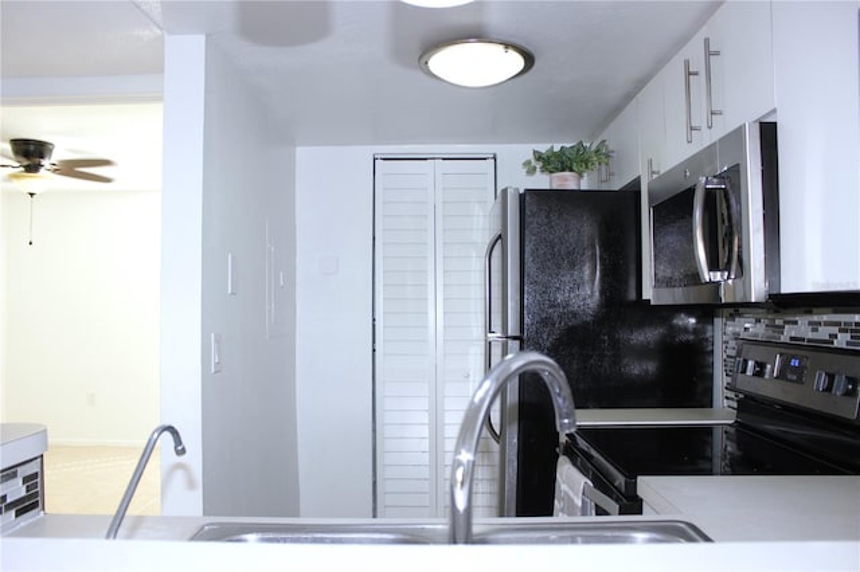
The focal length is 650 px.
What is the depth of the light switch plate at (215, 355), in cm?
199.7
